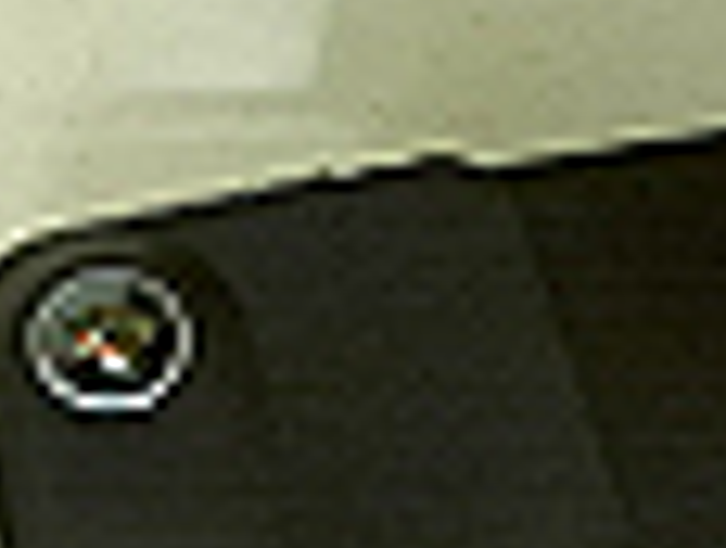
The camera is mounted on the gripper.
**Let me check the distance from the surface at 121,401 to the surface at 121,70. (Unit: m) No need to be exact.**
approximately 0.41 meters

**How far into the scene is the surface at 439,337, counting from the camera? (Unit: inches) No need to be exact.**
approximately 19 inches

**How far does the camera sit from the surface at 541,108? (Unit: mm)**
approximately 853 millimeters

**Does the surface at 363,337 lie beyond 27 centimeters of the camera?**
yes

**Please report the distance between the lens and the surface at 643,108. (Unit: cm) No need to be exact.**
approximately 87 centimeters

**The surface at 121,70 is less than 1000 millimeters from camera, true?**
yes

